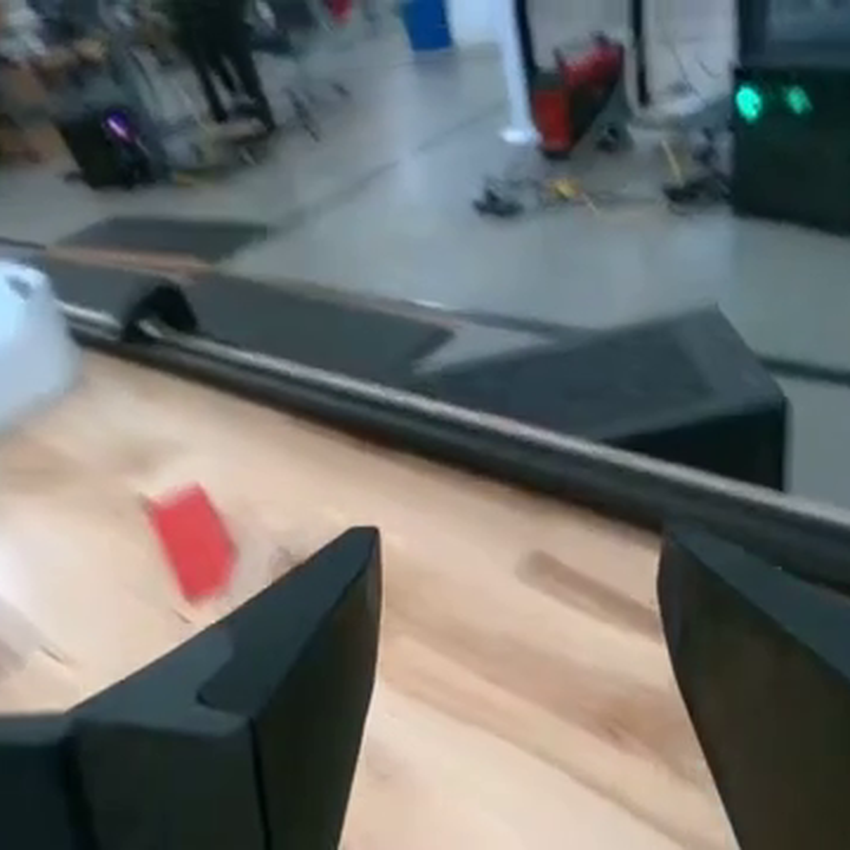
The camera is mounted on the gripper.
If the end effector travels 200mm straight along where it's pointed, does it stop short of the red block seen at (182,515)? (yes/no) yes
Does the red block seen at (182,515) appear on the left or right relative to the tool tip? left
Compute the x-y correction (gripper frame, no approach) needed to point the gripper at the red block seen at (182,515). left by 150mm; down by 124mm
